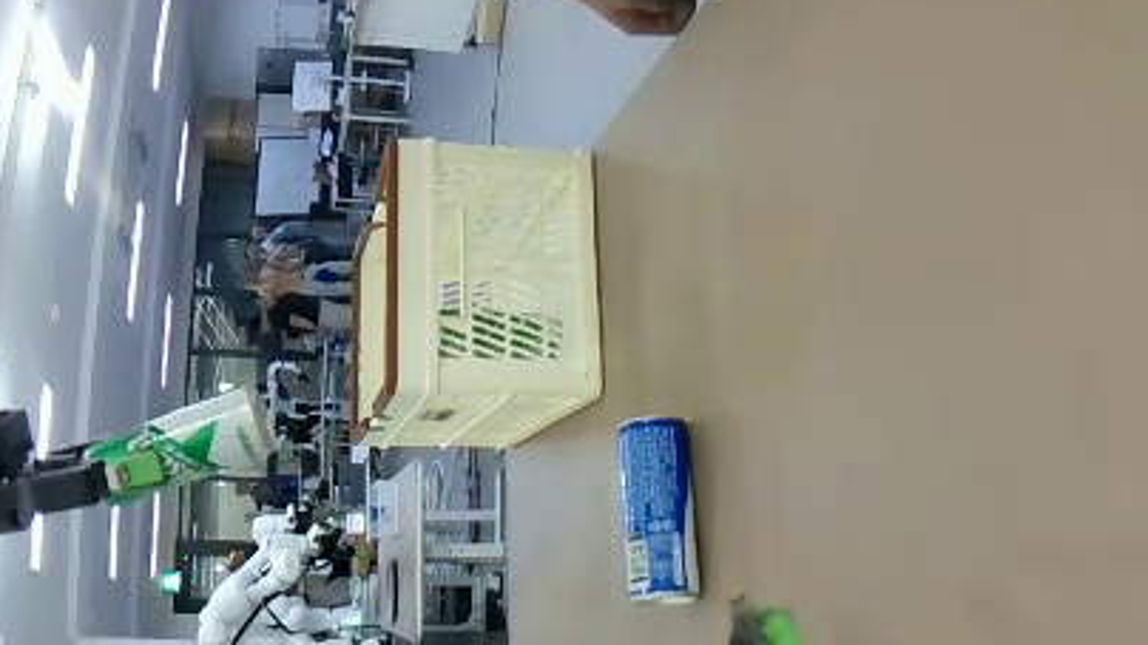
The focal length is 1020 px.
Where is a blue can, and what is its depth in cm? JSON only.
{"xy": [652, 447], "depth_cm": 74.0}
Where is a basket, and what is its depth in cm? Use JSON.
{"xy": [475, 265], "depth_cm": 95.1}
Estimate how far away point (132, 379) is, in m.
4.713
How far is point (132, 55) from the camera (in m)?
4.705
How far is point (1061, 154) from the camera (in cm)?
37.8
